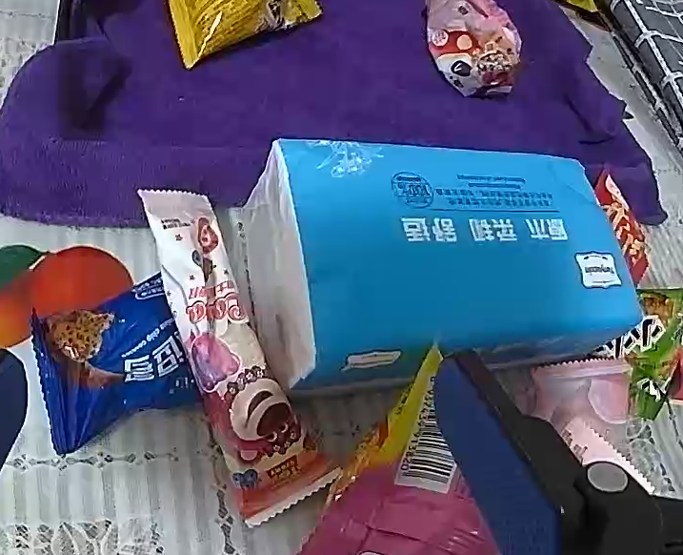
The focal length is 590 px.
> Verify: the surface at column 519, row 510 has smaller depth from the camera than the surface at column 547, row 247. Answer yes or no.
Yes.
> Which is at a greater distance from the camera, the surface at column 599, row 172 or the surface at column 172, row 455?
The surface at column 599, row 172.
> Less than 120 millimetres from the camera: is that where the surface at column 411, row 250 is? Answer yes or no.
No.
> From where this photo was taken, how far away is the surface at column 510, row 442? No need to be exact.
90 millimetres.
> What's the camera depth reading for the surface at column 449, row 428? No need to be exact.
114 millimetres.
